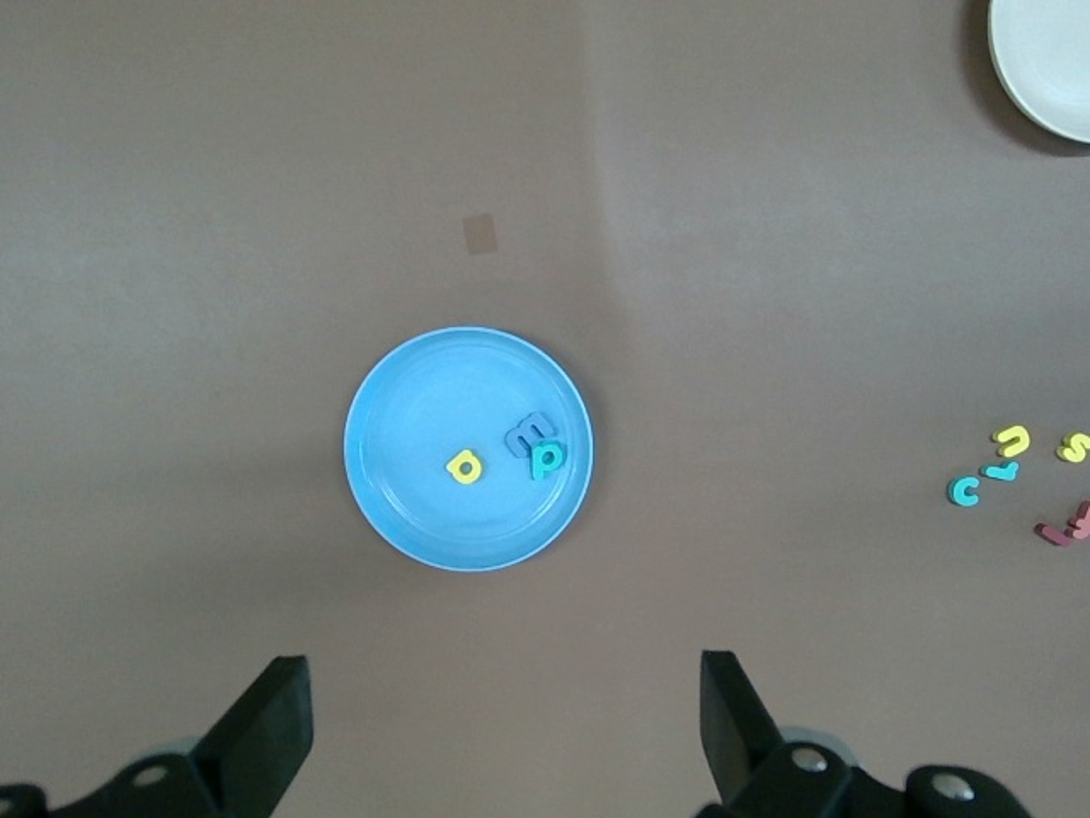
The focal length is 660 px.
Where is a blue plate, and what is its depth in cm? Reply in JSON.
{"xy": [467, 430], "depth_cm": 54.3}
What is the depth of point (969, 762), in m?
0.592
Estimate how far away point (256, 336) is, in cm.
53.7
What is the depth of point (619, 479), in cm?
55.4
